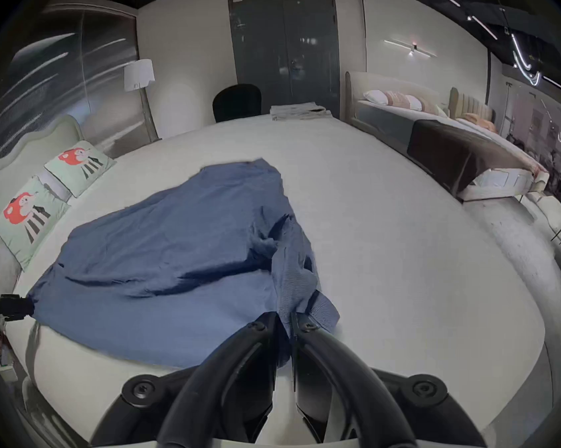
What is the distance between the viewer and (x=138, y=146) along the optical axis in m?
1.842

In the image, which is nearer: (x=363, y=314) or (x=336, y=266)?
(x=363, y=314)

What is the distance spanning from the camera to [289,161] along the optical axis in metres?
0.427

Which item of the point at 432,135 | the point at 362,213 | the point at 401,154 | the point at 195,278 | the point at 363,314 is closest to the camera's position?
the point at 363,314

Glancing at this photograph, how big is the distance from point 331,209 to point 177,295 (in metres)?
0.237

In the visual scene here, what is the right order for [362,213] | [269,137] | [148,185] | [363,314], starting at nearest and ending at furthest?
[363,314], [362,213], [148,185], [269,137]

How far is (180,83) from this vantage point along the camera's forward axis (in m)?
1.873

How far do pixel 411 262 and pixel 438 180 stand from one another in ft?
4.507

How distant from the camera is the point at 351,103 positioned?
2.205 metres

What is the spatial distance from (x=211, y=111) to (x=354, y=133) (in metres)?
2.370

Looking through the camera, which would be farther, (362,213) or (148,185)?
(148,185)

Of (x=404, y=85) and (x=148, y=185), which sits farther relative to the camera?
(x=404, y=85)

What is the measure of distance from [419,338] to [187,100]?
2.994 m

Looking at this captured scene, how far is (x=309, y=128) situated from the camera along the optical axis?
691 mm

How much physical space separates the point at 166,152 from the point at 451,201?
1.008 meters

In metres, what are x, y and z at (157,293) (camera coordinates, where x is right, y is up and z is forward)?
(-0.138, -0.076, 0.173)

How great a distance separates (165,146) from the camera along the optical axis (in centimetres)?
84.2

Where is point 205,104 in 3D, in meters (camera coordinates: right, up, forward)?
(-1.039, 1.650, 2.141)

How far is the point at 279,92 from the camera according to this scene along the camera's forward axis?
87.92 inches

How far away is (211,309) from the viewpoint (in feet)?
0.481

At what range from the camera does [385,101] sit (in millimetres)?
1818

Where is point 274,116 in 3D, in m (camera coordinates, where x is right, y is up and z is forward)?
(-0.033, 0.554, 0.871)

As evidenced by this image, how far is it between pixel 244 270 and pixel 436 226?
0.959ft
